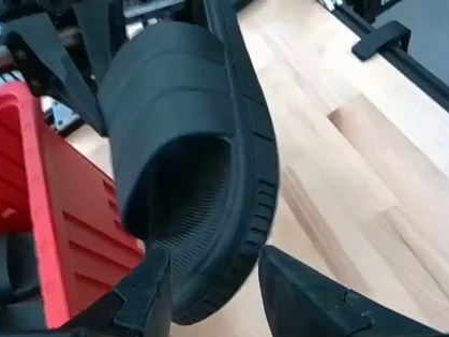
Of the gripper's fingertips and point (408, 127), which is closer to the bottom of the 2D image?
The gripper's fingertips are closer to the bottom edge than point (408, 127).
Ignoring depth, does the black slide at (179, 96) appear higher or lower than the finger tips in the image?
The black slide at (179, 96) is higher in the image.
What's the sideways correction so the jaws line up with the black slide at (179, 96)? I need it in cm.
1.2 centimeters to the left, roughly.
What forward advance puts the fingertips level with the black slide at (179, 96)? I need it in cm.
5.5 centimeters in the pointing direction.
